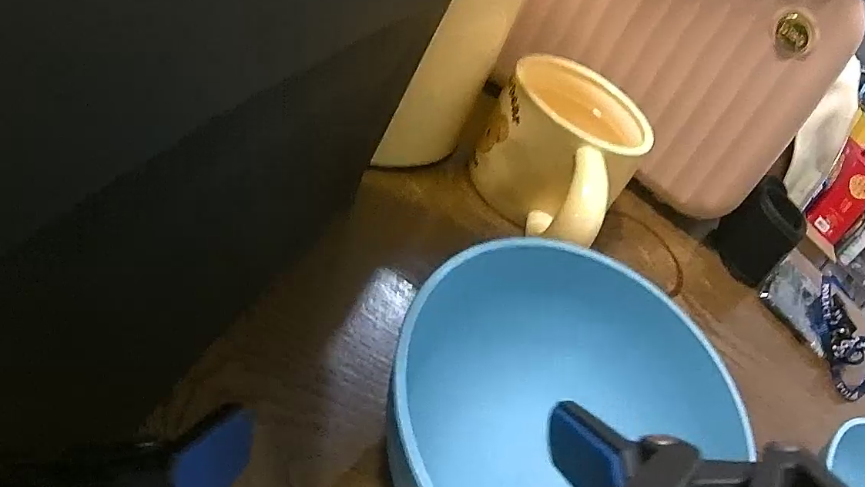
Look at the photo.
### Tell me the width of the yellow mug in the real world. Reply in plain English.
Width-wise, the yellow mug comes in at 0.09 m.

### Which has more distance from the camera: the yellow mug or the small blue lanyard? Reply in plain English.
Of the small blue lanyard and the yellow mug, the more remote from the camera is the small blue lanyard.

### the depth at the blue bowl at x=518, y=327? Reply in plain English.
In camera coordinates, the blue bowl at x=518, y=327 has a depth of 0.23 m.

